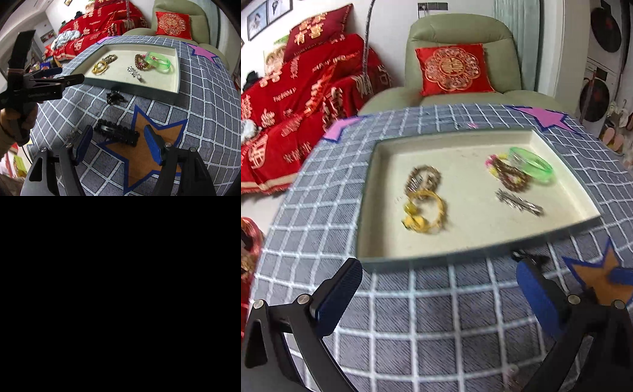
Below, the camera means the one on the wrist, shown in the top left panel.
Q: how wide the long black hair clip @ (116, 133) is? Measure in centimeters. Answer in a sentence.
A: The long black hair clip @ (116, 133) has a width of 3.0 centimeters.
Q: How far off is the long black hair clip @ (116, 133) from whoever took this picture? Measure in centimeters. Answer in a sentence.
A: Relative to the camera, the long black hair clip @ (116, 133) sits at a depth of 15.0 centimeters.
